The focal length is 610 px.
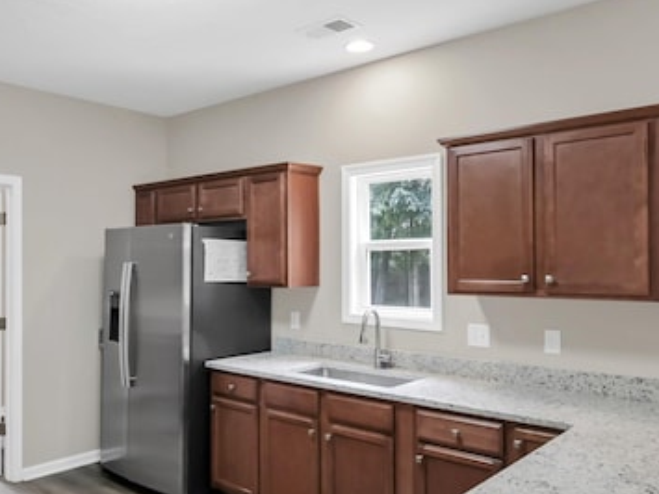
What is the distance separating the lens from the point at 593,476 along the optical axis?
181 cm

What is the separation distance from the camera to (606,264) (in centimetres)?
270

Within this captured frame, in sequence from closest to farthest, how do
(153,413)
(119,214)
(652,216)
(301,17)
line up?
(652,216) → (301,17) → (153,413) → (119,214)

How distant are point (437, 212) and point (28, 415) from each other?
3.14m

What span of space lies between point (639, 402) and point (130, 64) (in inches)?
132

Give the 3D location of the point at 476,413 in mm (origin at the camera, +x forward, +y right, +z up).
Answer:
(2696, 627, -723)

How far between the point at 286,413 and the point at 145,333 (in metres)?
1.17

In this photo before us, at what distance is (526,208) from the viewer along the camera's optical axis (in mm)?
2914

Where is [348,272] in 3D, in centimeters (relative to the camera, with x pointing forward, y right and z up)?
(395, 11, -16)

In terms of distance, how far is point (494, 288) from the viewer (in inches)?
118

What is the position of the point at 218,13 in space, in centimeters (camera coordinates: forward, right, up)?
(310, -57, 117)

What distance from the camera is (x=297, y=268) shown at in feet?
13.0

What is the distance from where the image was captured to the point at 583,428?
7.78 ft

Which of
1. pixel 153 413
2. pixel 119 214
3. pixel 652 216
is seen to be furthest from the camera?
pixel 119 214

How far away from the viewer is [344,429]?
318 cm

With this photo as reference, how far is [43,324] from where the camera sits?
14.1 feet

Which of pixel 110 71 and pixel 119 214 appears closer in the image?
pixel 110 71

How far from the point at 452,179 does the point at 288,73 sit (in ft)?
4.94

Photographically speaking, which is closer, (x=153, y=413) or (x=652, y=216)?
(x=652, y=216)

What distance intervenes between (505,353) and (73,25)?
2858 mm

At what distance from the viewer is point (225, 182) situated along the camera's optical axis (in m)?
4.17

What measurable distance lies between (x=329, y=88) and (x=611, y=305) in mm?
2178

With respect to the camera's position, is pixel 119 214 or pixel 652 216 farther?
pixel 119 214
